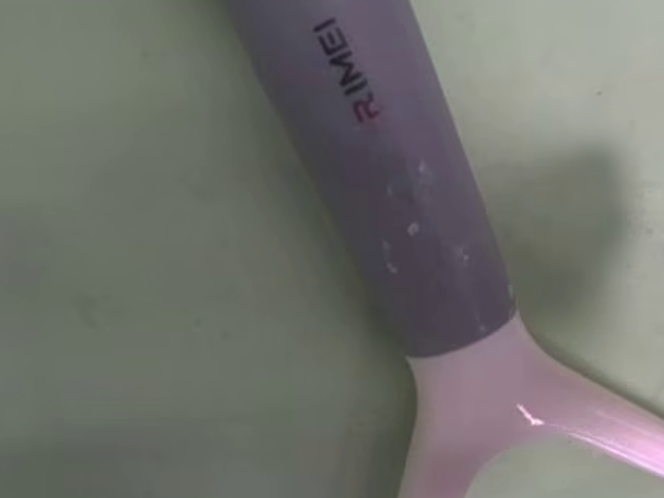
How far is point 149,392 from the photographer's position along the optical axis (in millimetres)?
145

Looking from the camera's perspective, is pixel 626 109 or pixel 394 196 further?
pixel 626 109

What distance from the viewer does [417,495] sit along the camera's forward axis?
0.14 meters

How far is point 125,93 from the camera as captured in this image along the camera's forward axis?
14.0cm

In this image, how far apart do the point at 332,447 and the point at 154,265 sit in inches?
1.56

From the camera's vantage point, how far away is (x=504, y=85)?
0.474ft

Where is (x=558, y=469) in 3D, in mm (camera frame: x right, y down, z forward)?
(35, 35, 152)

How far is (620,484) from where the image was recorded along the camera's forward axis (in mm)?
153

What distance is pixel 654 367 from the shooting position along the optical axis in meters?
0.15

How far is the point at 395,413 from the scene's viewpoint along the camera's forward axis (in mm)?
149

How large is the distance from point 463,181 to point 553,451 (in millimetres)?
49

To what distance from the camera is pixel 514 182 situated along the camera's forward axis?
146 mm

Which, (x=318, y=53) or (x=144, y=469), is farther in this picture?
(x=144, y=469)

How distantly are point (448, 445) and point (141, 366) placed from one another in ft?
0.16

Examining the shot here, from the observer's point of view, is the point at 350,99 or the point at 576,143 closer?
the point at 350,99

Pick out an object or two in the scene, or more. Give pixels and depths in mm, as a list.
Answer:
- peeler (347,75): 121 mm

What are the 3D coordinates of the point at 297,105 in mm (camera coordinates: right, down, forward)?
(-5, -19, 124)

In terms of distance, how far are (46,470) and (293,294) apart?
48 mm
